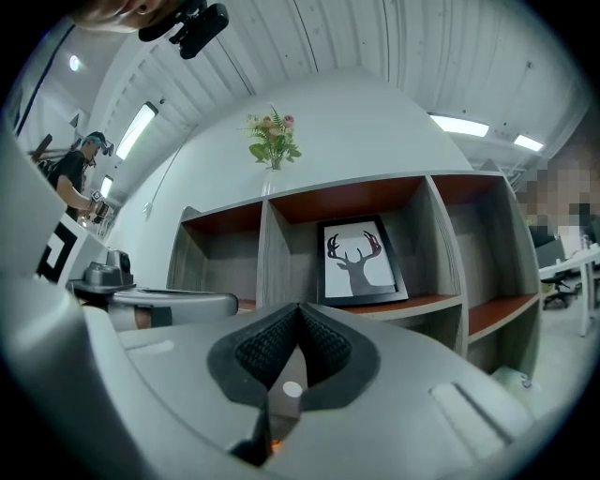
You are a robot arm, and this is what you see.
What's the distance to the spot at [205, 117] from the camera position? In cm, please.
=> Approximately 125.3 cm.
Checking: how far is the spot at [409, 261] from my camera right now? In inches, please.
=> Approximately 10.5 in.
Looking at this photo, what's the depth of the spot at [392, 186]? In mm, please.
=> Approximately 224 mm.
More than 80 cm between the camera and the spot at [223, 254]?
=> No.
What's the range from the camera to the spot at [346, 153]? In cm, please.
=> Approximately 41.1 cm.
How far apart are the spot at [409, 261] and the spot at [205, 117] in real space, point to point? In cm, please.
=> Approximately 230.1 cm.
